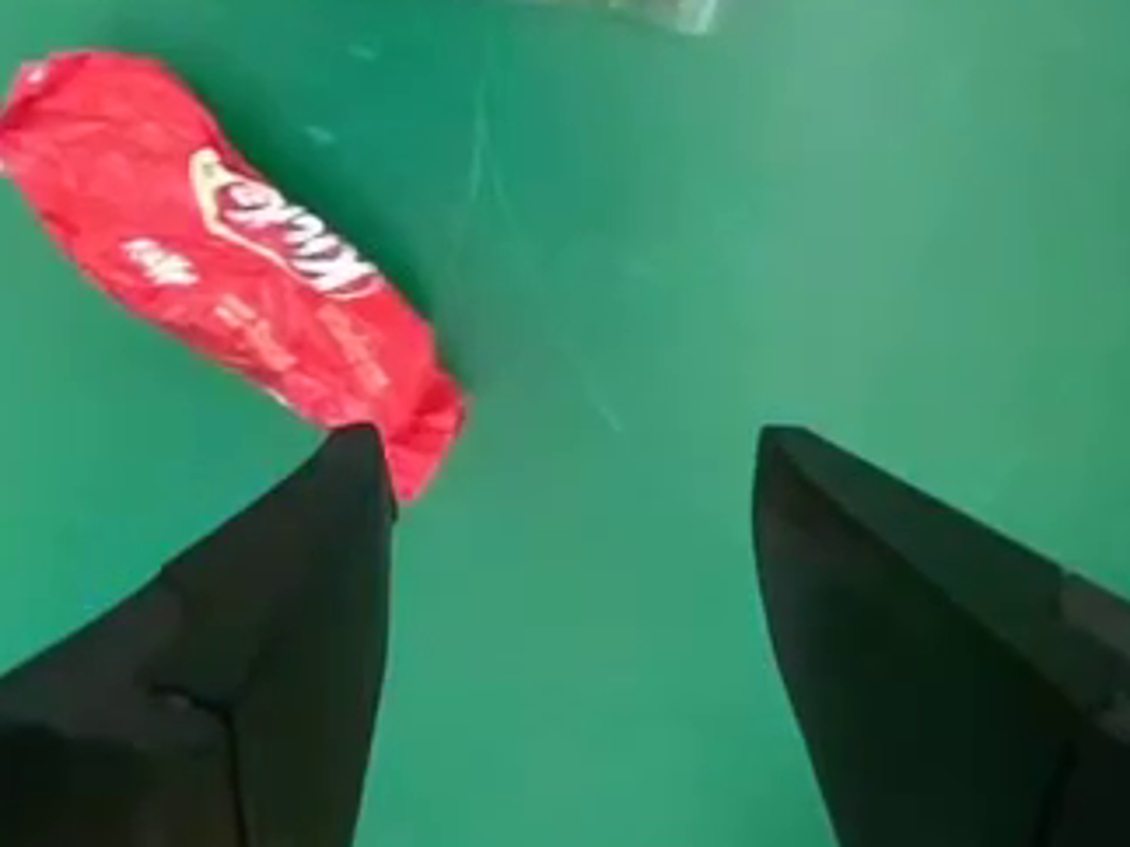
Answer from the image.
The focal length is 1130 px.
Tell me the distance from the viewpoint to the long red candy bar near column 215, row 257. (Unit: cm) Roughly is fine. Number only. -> 17
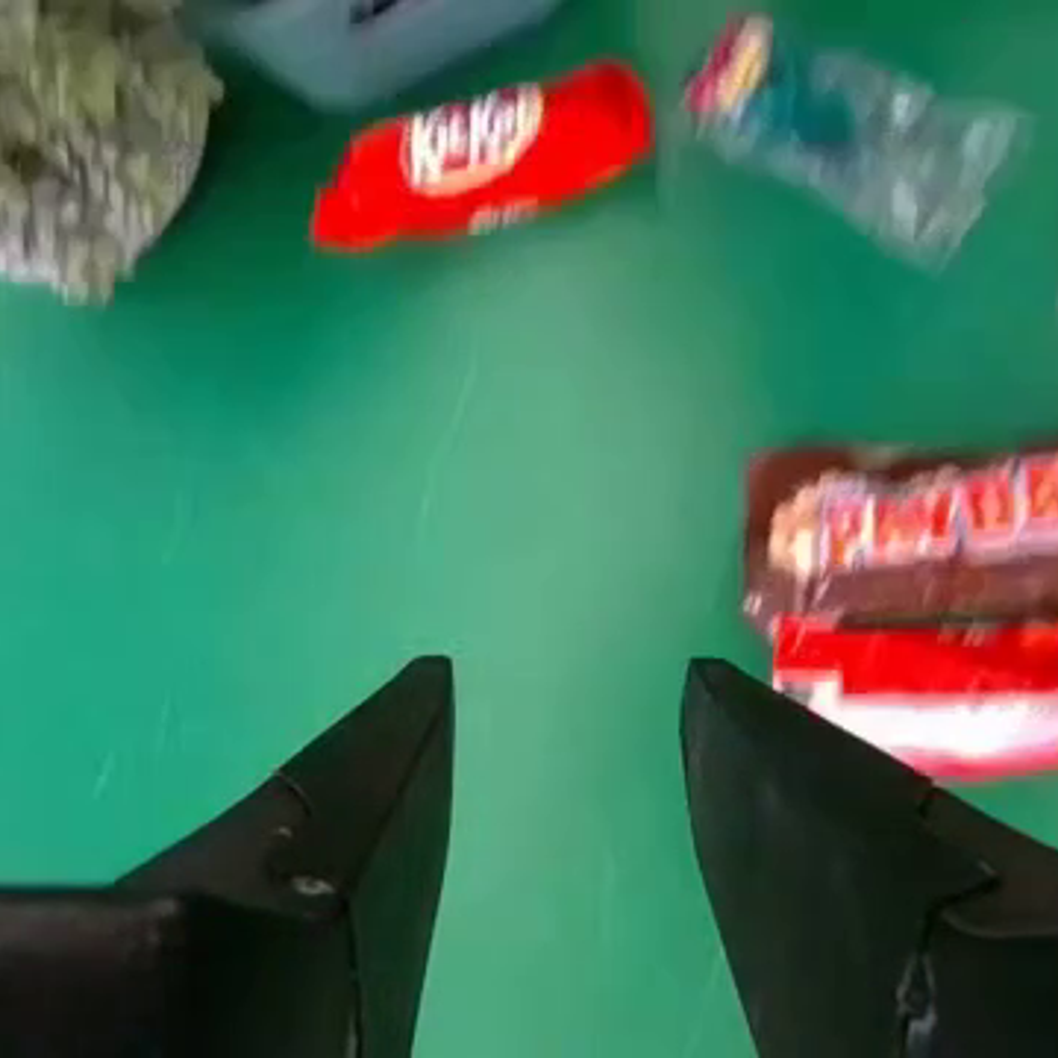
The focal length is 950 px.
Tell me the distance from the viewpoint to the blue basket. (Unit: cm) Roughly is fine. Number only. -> 22
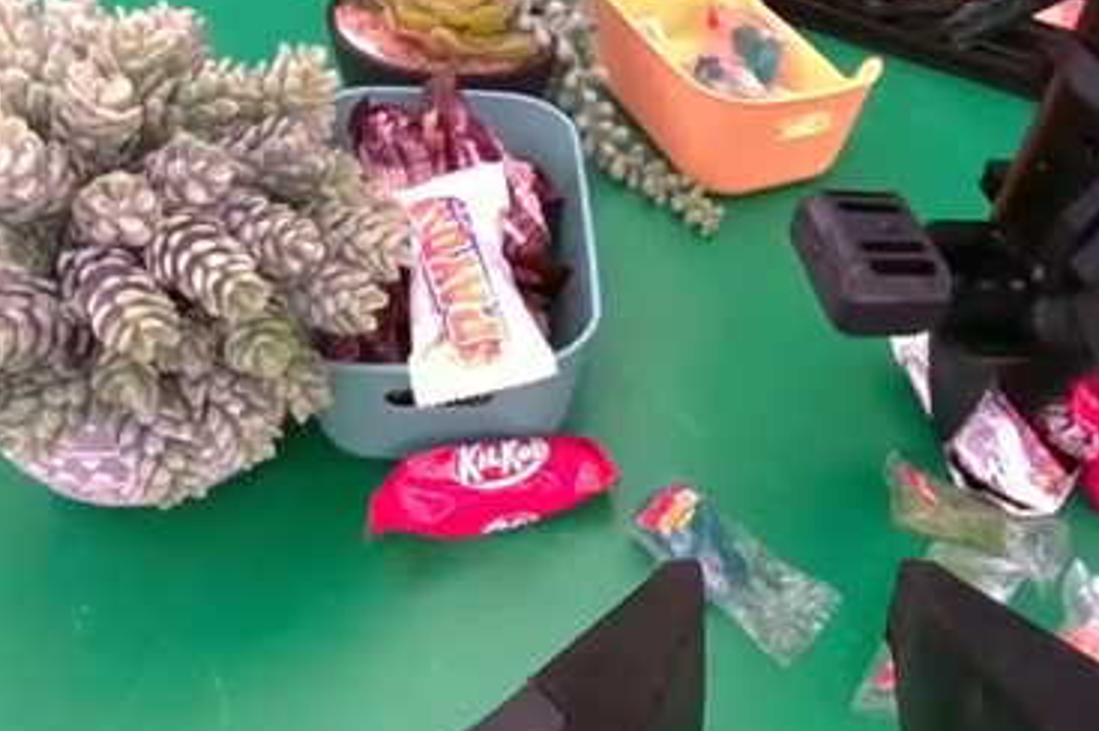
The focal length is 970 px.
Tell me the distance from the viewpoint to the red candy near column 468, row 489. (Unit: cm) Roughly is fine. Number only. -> 31
